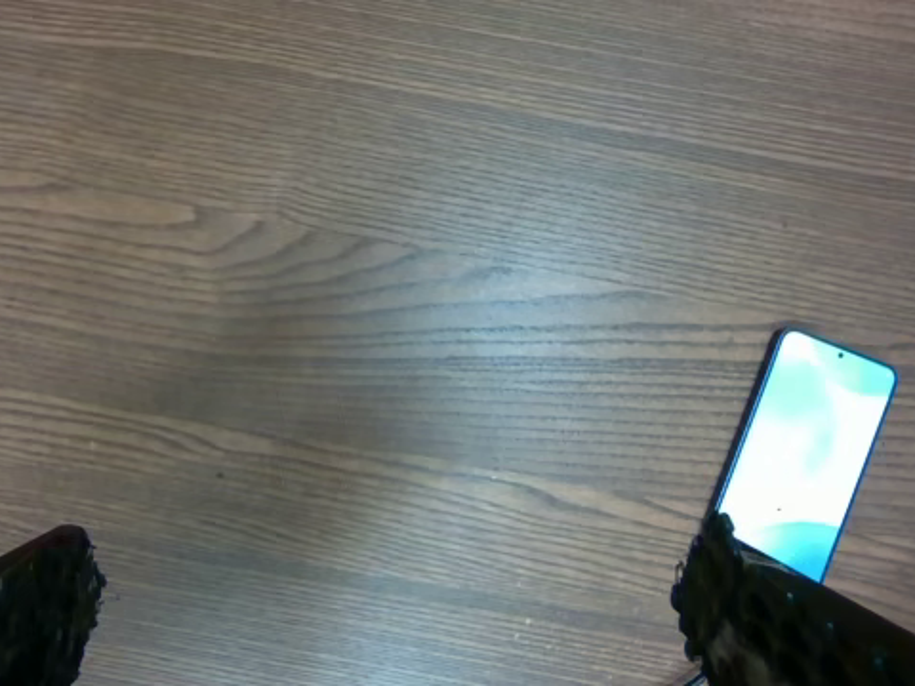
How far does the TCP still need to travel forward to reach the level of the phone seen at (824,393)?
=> Along the gripper's pointing direction, the phone lies ahead of the fingertips by 24.2 cm.
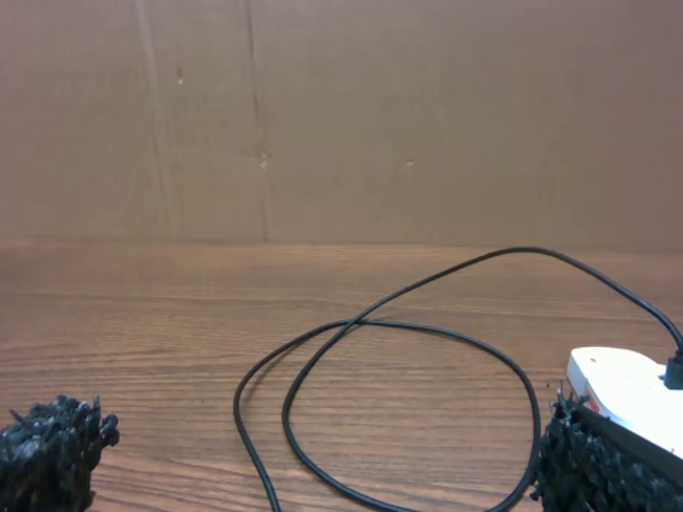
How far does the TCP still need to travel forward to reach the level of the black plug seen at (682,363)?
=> Along the gripper's pointing direction, the black plug seen at (682,363) lies ahead of the fingertips by 15.2 cm.
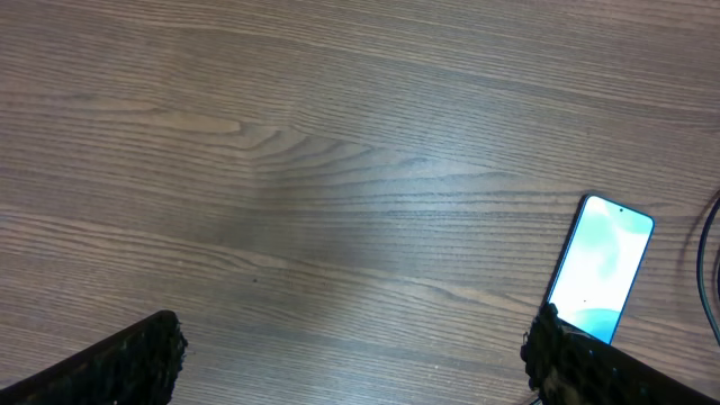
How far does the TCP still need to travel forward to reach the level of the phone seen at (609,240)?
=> Along the gripper's pointing direction, the phone lies ahead of the fingertips by 23.9 cm.
